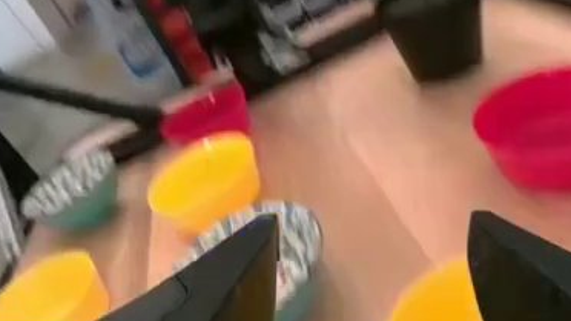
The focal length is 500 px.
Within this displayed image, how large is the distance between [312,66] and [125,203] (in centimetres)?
31.6

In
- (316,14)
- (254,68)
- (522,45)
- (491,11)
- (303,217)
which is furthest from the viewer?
(316,14)

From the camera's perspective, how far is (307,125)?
0.59 meters

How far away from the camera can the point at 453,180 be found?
0.41m

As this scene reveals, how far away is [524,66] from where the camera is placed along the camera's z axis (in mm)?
494

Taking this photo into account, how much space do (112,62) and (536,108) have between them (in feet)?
12.31

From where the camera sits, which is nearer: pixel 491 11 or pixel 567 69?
pixel 567 69

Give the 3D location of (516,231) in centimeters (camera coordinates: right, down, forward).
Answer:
(4.4, 1.3, 9.2)

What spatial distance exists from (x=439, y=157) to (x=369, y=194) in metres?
0.07

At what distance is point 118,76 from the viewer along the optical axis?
344.6 cm

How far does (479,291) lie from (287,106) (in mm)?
570

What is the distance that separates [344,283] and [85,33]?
450.6 centimetres

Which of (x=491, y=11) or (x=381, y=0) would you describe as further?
(x=491, y=11)

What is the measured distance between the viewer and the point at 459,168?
41.7cm

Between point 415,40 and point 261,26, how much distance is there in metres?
0.27

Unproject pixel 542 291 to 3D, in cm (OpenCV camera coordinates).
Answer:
(3.9, 2.0, 7.4)

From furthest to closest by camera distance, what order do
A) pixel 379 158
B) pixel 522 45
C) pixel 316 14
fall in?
pixel 316 14, pixel 522 45, pixel 379 158

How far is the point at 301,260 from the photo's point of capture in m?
0.34

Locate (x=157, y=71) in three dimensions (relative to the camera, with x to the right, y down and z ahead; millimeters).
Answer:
(-806, -566, 3206)

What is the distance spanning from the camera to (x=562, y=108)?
0.40m

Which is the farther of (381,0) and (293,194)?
(381,0)

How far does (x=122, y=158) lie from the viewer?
0.74 m

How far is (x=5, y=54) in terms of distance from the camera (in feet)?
14.50
